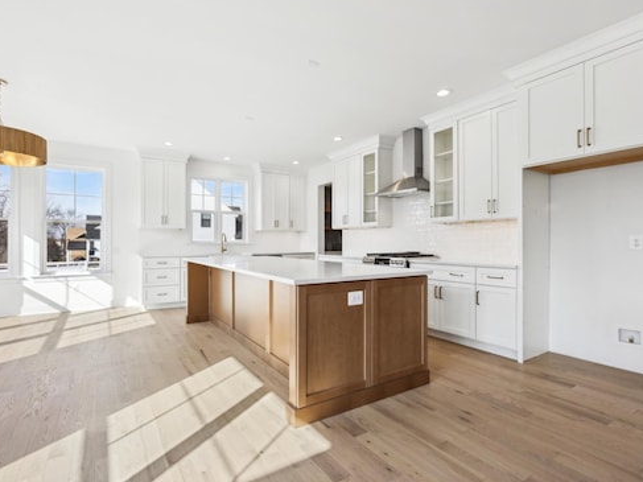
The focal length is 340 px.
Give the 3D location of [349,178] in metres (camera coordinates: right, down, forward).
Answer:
(0.42, -1.03, 5.73)

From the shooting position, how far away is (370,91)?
365cm

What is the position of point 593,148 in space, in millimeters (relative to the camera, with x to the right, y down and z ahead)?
(2098, -718, 2874)

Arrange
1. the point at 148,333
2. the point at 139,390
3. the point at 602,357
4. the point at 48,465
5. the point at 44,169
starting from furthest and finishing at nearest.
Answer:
the point at 44,169 → the point at 148,333 → the point at 602,357 → the point at 139,390 → the point at 48,465

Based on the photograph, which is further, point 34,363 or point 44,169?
point 44,169

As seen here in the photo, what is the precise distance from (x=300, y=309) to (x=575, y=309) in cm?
297

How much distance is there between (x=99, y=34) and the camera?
2404 mm

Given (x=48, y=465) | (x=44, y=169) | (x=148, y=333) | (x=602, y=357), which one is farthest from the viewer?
(x=44, y=169)

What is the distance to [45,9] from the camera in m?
2.11

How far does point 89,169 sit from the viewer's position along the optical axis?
17.2 feet

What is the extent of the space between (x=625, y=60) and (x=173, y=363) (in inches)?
173

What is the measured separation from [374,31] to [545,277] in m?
2.90

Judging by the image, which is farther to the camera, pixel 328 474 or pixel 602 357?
pixel 602 357

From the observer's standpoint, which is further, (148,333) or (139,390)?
(148,333)

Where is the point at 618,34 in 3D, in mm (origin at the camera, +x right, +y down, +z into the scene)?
(2151, -1507, 2730)

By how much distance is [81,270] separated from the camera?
518 centimetres

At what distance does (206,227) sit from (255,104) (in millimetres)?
3231

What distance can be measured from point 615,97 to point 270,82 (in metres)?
2.80

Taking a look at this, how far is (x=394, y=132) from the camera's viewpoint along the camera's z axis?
5.04m

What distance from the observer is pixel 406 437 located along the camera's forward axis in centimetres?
200

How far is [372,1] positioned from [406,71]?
107 cm

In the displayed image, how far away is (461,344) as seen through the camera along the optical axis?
3.93m

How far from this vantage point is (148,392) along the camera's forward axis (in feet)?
7.93
